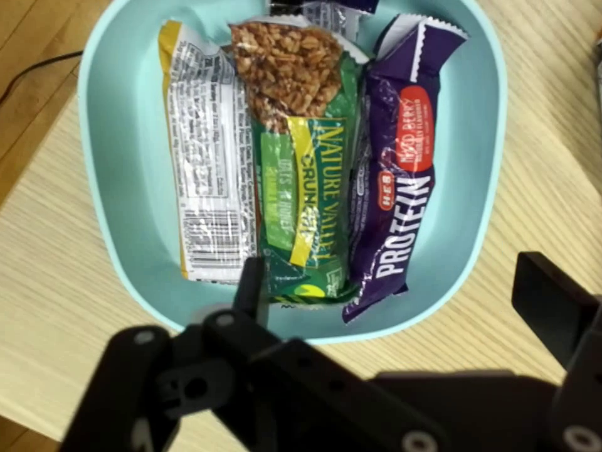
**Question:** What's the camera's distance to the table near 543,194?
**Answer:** Somewhere near 25.1 cm.

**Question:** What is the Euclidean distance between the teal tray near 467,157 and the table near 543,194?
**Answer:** They're about 5.5 cm apart.

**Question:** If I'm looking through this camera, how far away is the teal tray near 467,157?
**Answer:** I'd say 23.2 cm.

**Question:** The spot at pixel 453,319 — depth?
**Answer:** I'd say 28.6 cm.

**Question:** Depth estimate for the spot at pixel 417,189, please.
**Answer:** Roughly 20.9 cm.

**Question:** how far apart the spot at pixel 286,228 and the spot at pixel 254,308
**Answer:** 9.0 cm

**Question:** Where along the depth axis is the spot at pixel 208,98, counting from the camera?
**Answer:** Depth: 19.5 cm.

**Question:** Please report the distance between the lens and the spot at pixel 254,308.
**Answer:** About 12.6 cm from the camera.

